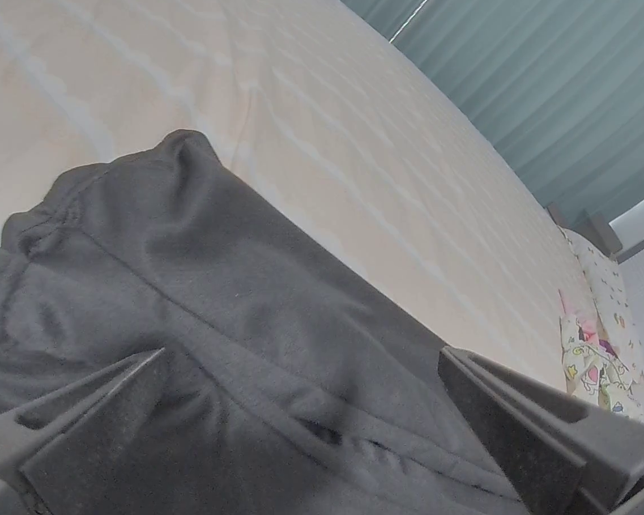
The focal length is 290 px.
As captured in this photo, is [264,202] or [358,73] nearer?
[264,202]

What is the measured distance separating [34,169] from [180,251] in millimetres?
90

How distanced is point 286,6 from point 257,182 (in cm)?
53.3

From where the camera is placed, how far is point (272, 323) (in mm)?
154

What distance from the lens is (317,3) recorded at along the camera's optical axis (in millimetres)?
651

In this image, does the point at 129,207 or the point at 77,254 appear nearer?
the point at 77,254

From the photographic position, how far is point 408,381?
7.55 inches

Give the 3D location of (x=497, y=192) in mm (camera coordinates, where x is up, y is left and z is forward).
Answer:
(148, -442, 666)

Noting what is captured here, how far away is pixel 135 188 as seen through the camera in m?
0.129

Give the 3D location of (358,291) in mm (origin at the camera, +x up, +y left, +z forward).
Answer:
(-24, -25, 204)

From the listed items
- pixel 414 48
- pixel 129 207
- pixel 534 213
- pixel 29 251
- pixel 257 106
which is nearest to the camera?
pixel 29 251

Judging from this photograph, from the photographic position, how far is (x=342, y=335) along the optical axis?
0.176 metres

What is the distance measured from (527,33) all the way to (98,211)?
5.561ft

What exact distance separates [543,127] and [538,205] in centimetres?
49.7

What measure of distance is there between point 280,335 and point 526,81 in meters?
1.661

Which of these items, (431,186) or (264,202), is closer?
(264,202)

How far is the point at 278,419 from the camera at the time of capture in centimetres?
12.9

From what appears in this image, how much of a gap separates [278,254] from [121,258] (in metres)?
0.087

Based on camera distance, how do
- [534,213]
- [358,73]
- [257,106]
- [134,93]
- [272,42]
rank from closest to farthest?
[134,93] → [257,106] → [272,42] → [358,73] → [534,213]

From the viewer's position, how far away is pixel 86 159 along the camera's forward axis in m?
0.125

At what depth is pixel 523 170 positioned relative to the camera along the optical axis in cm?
142.2

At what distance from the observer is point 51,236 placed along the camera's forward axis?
99mm

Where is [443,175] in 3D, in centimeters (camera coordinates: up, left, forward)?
(12.7, -19.9, 44.8)
